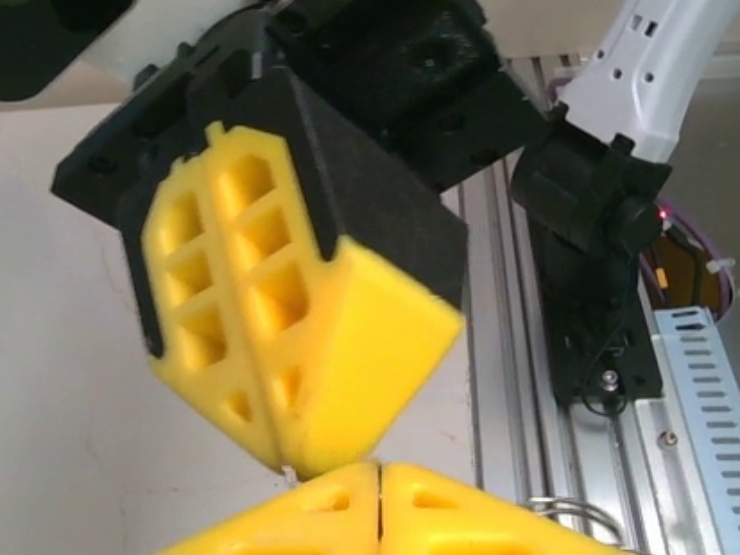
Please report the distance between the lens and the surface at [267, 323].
It's roughly 0.122 m from the lens.
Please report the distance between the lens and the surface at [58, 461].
It's roughly 0.486 m from the lens.
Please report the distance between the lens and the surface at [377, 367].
It's roughly 0.120 m from the lens.
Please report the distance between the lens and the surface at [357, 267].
It's roughly 0.113 m from the lens.
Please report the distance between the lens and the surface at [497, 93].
It's roughly 0.156 m from the lens.
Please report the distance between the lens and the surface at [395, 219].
It's roughly 0.131 m from the lens.
